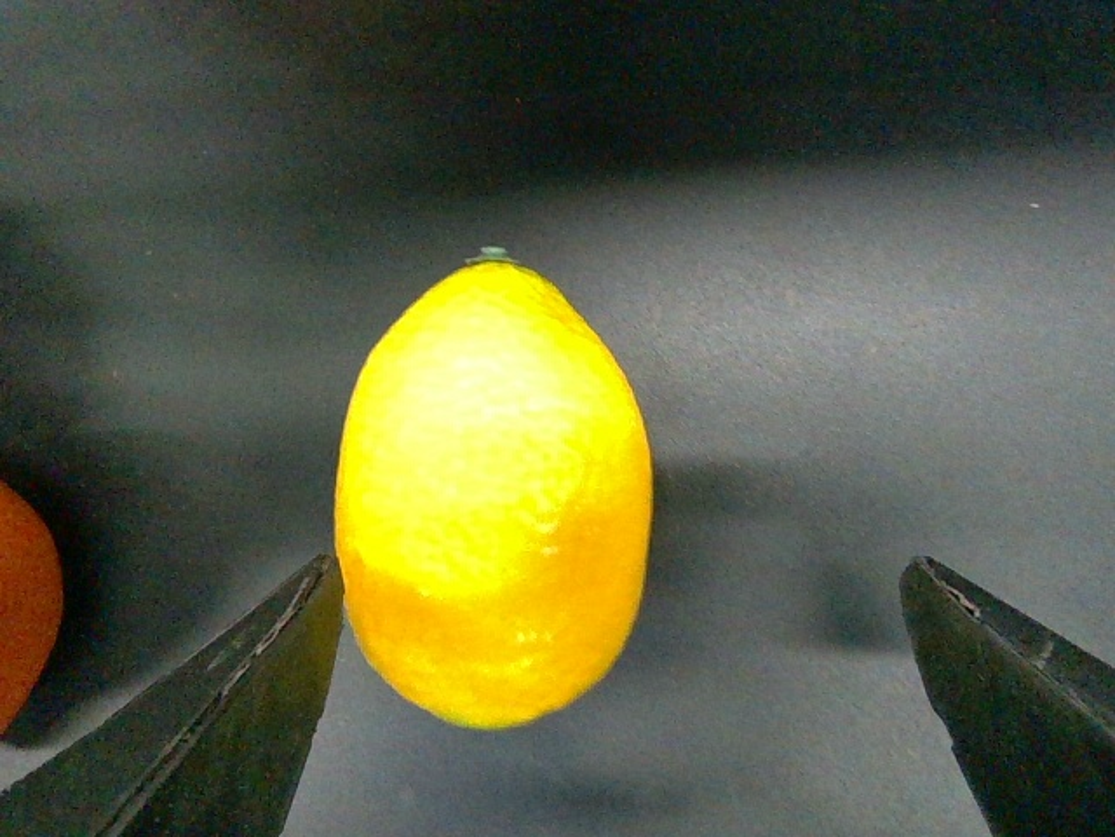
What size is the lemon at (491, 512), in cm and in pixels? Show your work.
Real size ~ 8.0 cm
Edges: (468, 726), (519, 267)
Size in pixels = sqrt((519 - 468)**2 + (726 - 267)**2) = 462 px
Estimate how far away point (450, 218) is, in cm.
15.4
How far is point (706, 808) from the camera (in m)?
0.14
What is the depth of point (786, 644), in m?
0.14
